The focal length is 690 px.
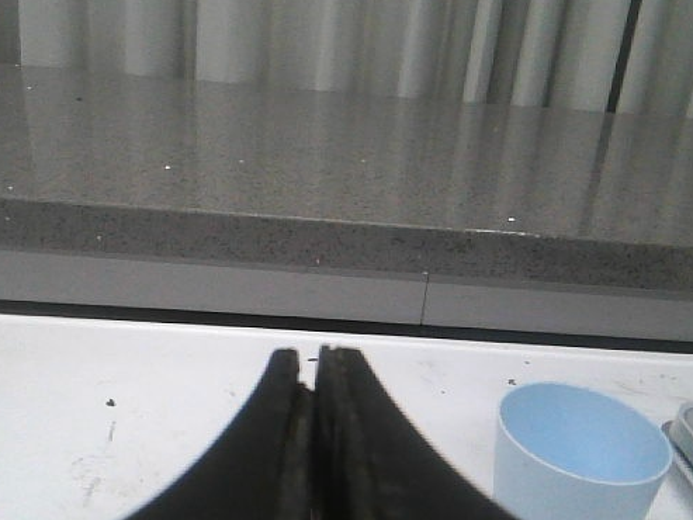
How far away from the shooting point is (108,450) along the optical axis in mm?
400

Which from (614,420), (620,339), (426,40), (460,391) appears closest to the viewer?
(614,420)

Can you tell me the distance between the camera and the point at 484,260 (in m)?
0.541

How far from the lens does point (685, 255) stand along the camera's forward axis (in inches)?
21.36

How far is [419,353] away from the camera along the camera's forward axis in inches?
21.26

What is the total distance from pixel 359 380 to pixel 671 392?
0.484 m

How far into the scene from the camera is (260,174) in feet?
2.032

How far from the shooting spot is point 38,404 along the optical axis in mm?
434

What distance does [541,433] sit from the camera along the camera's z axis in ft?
1.200

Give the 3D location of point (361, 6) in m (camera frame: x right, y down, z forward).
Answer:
(0.024, -0.401, 1.083)

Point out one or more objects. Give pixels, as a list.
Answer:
- cup (577, 477)

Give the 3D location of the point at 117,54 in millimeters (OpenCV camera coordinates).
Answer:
(-361, -325, 1071)

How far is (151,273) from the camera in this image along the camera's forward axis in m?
0.539

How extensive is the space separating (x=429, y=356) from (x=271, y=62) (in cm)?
71.8

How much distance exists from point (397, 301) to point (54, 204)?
274mm

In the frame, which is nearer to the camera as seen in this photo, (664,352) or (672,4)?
(664,352)

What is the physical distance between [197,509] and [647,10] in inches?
47.30

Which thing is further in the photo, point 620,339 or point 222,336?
point 620,339
